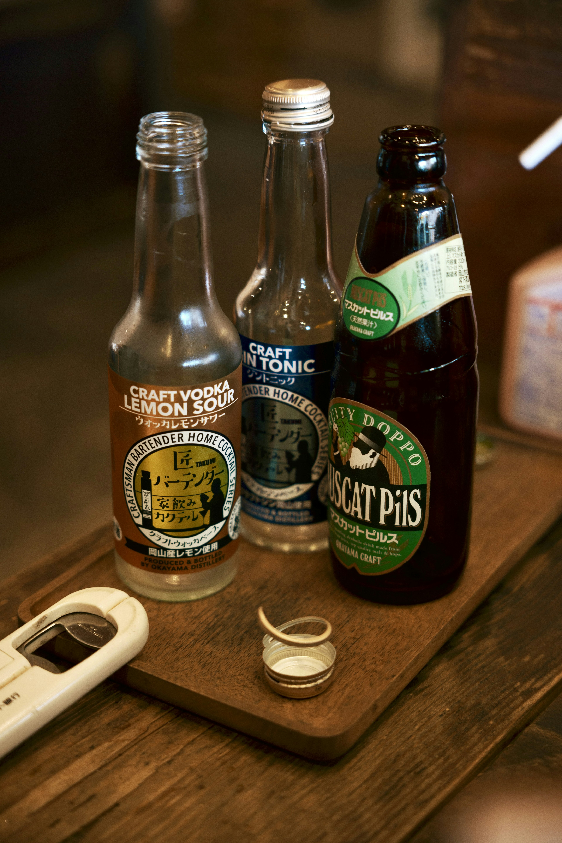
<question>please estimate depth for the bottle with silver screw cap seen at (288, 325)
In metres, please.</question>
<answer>Roughly 0.648 m</answer>
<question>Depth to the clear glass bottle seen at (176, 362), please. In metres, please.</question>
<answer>Roughly 0.609 m</answer>
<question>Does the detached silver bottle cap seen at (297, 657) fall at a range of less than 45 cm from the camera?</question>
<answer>No</answer>
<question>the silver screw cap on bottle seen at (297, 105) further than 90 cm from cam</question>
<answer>No</answer>
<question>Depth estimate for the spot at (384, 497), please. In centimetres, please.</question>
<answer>Roughly 61.4 cm</answer>
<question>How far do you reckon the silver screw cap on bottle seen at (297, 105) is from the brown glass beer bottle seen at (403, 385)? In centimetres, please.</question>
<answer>Roughly 13.1 cm</answer>
